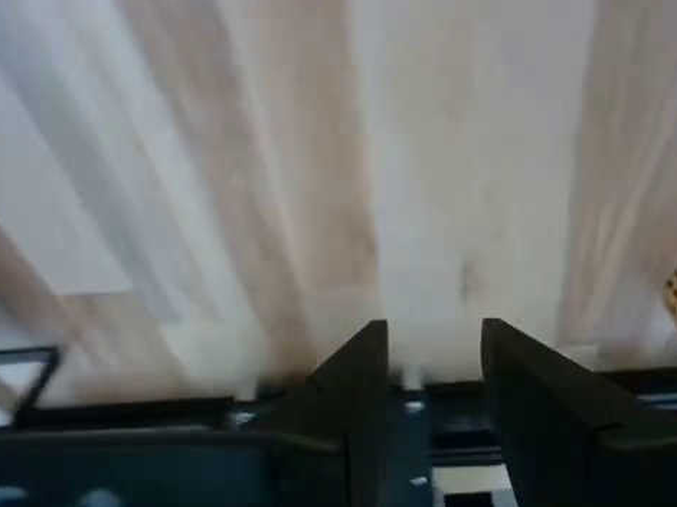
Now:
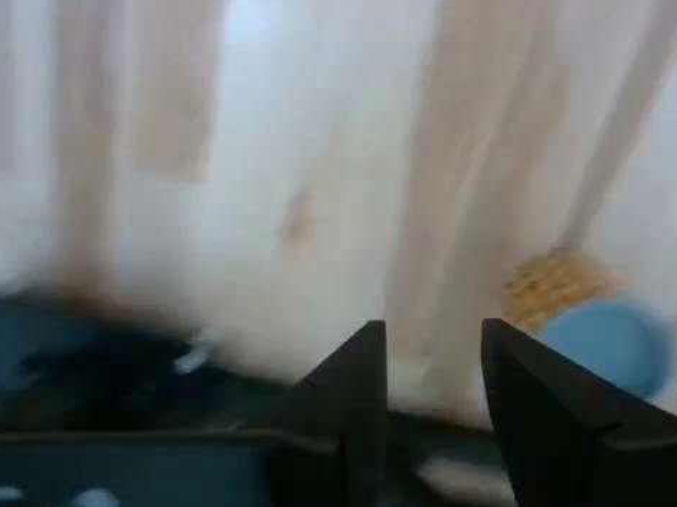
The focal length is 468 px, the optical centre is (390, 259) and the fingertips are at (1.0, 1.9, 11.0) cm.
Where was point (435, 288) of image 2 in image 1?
[602, 303]
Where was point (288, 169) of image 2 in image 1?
[453, 252]
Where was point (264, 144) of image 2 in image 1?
[427, 241]
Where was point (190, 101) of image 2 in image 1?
[352, 230]
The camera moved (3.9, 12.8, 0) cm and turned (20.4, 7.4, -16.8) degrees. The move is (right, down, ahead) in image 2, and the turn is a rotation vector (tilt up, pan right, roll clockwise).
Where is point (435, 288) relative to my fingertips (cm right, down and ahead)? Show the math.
Match in image 1: (602, 303)
Lens distortion: small
Corrected for the turn = (602, 303) rotated by (-20.4, -7.4, 16.8) degrees = (506, 534)
Disparity in y = 534 - 288 = 246 px
Pixels from centre = 534 - 259 = 275 px
Depth = (focal length × move down - pixels from centre × move ahead) / disparity = (468 × 12.8 - 275 × 0) / 246 = (5990.4 - 0) / 246 = 5990.4 / 246 = 24.4 cm
Right of the camera = (x - centre x) × depth / focal length = (435 - 390) × 24.4 / 468 = 2.3 cm
Down from the camera = (y - centre y) × depth / focal length = (288 - 259) × 24.4 / 468 = 1.5 cm
Offset = (right, down, depth) - fingertips = (2.3, 1.5, 24.4) - (1.0, 1.9, 11.0) = (1.3, -0.4, 13.4) cm
Between the fingers? no
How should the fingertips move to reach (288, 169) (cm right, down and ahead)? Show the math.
Match in image 1: (453, 252)
Lens distortion: small
Corrected for the turn = (453, 252) rotated by (-20.4, -7.4, 16.8) degrees = (368, 433)
Disparity in y = 433 - 169 = 264 px
Pixels from centre = 433 - 259 = 174 px
Depth = (focal length × move down - pixels from centre × move ahead) / disparity = (468 × 12.8 - 174 × 0) / 264 = (5990.4 - 0) / 264 = 5990.4 / 264 = 22.7 cm
Right of the camera = (x - centre x) × depth / focal length = (288 - 390) × 22.7 / 468 = -4.9 cm
Down from the camera = (y - centre y) × depth / focal length = (169 - 259) × 22.7 / 468 = -4.4 cm
Offset = (right, down, depth) - fingertips = (-4.9, -4.4, 22.7) - (1.0, 1.9, 11.0) = (-5.9, -6.3, 11.7) cm
Between the fingers? no
